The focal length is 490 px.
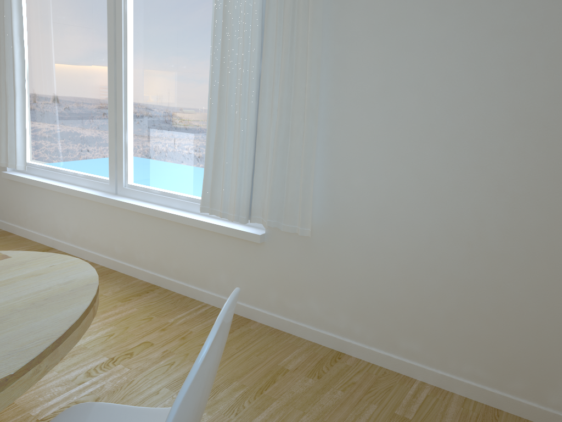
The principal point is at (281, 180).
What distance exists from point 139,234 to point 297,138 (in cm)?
150

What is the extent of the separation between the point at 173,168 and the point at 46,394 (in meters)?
1.54

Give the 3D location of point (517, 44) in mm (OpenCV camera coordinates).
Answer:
(955, -548, 1958)

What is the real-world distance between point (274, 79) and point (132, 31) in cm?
133

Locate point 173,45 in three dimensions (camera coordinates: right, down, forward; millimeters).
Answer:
(-689, -858, 3104)

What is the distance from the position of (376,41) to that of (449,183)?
74cm

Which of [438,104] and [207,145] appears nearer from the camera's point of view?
[438,104]

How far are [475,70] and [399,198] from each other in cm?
66

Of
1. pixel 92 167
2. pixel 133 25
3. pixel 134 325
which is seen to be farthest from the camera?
pixel 92 167

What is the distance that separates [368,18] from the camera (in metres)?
2.28

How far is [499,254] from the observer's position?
2094 millimetres

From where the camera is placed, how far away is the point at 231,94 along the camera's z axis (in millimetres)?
2650

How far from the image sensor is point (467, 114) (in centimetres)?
209

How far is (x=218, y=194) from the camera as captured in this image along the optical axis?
9.10 ft

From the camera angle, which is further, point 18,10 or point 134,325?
point 18,10

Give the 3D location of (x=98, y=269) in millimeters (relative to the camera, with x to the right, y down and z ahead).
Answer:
(-1332, 650, 3545)

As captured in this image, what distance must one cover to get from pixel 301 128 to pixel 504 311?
1260 mm

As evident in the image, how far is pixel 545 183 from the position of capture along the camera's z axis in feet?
6.44

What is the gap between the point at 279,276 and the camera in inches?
108

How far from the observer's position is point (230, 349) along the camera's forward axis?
8.36 ft

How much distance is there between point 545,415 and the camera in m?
2.06

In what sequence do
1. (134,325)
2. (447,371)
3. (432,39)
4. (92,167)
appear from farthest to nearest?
(92,167), (134,325), (447,371), (432,39)
